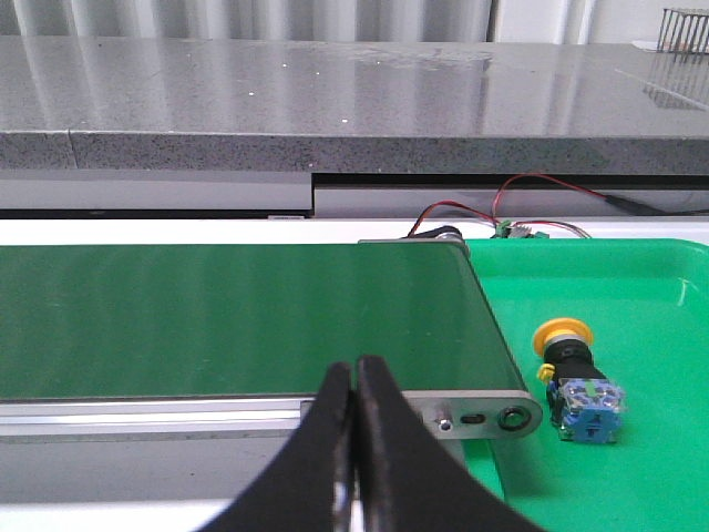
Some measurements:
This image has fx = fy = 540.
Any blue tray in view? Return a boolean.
false
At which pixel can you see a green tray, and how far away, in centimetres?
(654,310), 43.6 centimetres
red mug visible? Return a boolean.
false
